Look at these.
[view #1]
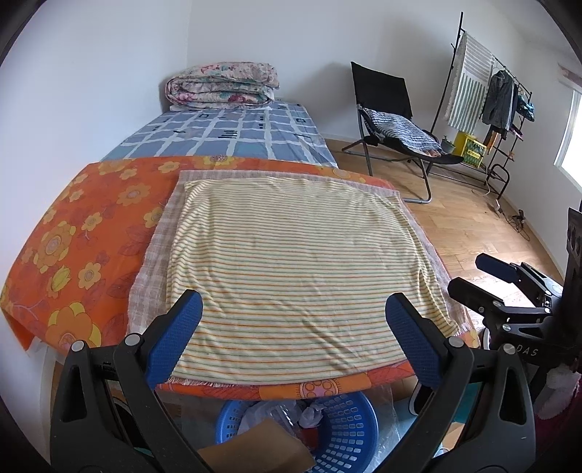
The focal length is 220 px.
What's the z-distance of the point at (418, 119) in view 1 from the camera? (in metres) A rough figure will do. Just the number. 1.74
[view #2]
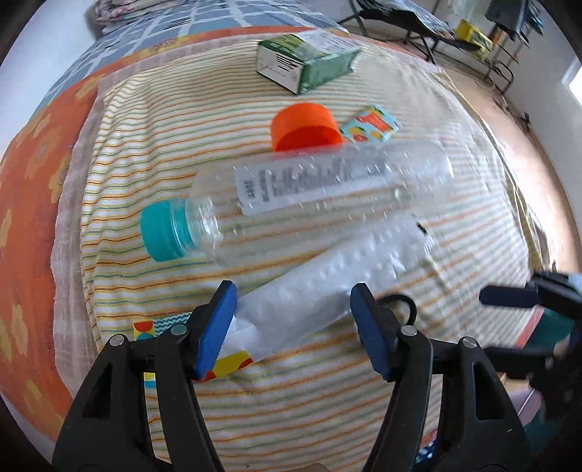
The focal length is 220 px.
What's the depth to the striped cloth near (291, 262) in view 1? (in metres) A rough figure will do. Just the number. 0.39
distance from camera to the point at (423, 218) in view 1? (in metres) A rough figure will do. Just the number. 1.18
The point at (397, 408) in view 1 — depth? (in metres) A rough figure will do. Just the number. 0.43
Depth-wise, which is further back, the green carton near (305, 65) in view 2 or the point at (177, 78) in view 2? point at (177, 78) in view 2
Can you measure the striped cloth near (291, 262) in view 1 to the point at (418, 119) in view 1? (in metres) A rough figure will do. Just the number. 2.14
